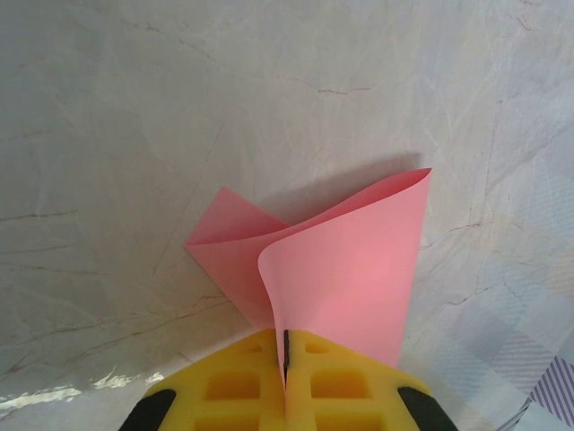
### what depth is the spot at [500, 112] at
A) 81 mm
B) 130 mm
B)

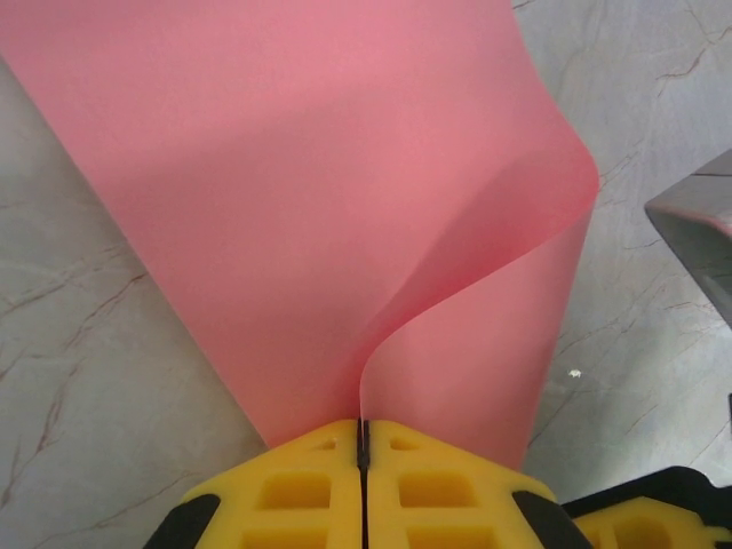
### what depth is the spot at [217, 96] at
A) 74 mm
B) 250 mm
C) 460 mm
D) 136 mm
A)

